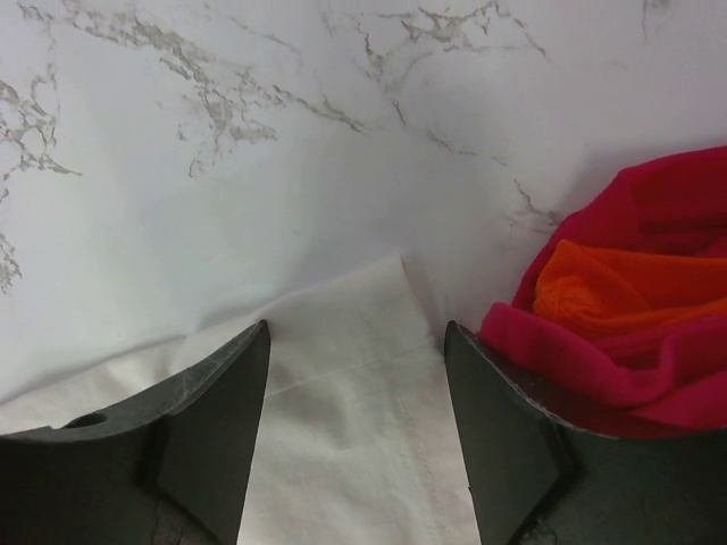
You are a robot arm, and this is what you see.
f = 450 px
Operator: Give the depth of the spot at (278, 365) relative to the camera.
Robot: The spot at (278, 365) sits about 16.2 cm away.
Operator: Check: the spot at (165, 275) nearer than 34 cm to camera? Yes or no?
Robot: Yes
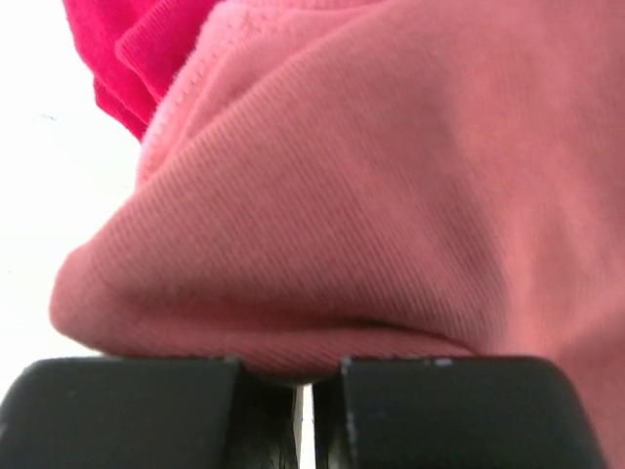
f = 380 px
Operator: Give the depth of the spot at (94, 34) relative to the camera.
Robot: The spot at (94, 34) sits about 9.2 cm away.
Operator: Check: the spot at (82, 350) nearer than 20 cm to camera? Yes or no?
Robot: Yes
